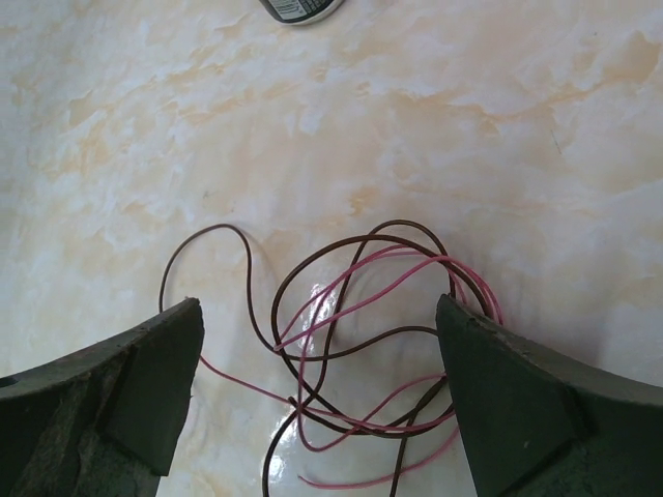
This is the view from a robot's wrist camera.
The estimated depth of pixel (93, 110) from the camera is thirty centimetres.
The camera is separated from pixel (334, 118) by twenty centimetres.
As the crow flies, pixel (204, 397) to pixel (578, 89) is twenty-one centimetres.
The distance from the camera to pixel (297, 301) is eighteen centimetres.
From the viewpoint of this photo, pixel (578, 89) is fifteen centimetres away.
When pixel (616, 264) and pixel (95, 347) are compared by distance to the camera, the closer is pixel (95, 347).
